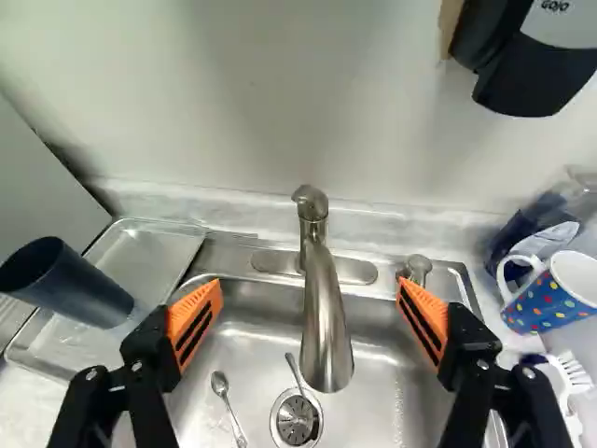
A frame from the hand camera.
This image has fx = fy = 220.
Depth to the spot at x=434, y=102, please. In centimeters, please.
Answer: 30.2 cm.
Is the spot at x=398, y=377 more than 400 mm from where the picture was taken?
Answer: Yes.
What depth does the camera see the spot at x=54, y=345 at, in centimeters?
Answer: 37.3 cm.
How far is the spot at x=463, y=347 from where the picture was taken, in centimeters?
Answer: 10.8 cm.
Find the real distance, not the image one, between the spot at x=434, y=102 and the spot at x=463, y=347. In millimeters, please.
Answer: 319 mm.
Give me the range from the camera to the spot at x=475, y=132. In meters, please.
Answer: 0.322 m.
